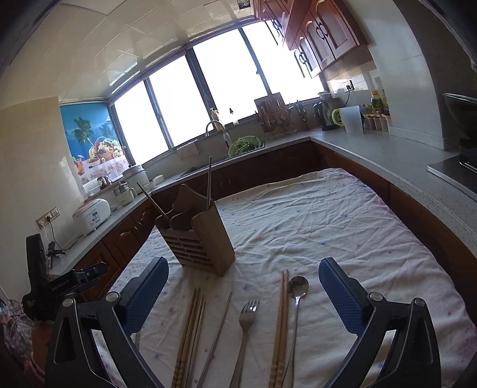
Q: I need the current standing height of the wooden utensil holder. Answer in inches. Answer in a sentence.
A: It stands 6.2 inches high.
